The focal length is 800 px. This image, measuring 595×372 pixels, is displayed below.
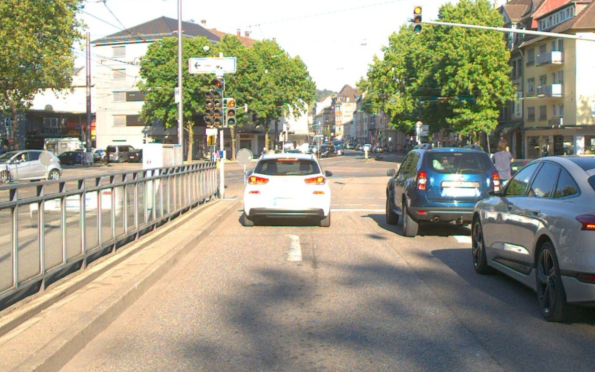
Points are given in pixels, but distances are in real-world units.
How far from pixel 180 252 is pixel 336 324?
177 inches

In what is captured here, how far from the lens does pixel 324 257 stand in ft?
38.5

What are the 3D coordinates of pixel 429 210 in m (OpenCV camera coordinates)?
(2.35, 0.42, 14.23)

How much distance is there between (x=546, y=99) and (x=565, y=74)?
18.2ft

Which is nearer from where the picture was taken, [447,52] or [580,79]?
[580,79]

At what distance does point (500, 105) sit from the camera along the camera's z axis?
7585 cm

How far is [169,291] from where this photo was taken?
29.3ft

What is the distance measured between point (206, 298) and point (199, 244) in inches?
189

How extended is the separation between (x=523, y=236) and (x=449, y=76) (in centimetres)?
6916

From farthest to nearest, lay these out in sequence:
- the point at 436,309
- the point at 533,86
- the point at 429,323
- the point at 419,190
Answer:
1. the point at 533,86
2. the point at 419,190
3. the point at 436,309
4. the point at 429,323

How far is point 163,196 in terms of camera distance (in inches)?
544

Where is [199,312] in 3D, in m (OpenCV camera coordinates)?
(-0.94, 1.15, 7.77)

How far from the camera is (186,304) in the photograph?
321 inches

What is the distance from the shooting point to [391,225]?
17124 millimetres

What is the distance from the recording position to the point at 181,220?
608 inches

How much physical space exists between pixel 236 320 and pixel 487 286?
3.32 m

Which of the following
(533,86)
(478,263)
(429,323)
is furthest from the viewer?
(533,86)

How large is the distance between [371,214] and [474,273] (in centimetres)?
937

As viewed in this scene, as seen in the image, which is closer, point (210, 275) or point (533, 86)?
point (210, 275)

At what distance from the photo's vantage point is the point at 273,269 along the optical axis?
10608mm

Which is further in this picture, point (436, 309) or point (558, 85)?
point (558, 85)

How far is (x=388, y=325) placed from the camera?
7.17 m

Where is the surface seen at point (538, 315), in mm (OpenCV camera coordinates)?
(2320, 1188, 7741)
